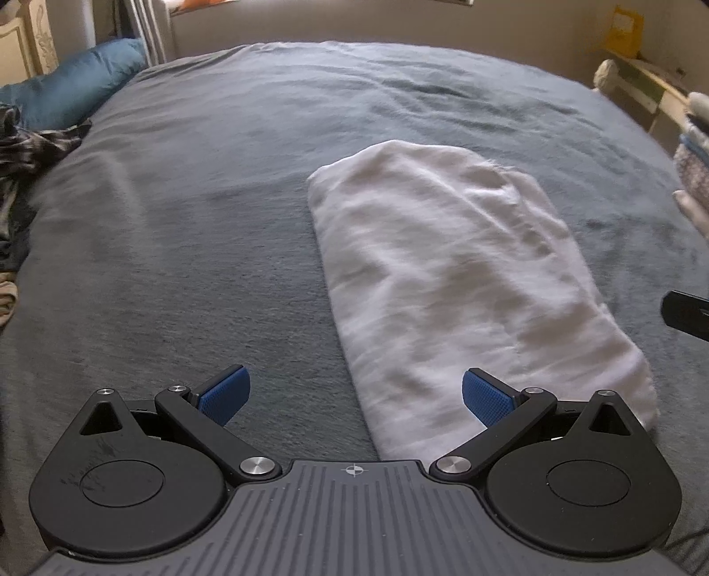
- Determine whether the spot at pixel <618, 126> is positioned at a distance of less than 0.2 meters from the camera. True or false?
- false
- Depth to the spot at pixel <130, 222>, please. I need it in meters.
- approx. 0.266 meters
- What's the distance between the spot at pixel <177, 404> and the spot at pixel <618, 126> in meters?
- approx. 0.893 meters
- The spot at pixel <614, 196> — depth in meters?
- approx. 0.325 meters
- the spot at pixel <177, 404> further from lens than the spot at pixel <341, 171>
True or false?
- false
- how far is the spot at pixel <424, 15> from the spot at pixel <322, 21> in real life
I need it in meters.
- approx. 0.449 meters
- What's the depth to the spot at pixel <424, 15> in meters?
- approx. 1.058 meters
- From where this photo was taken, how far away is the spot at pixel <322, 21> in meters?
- approx. 1.093 meters
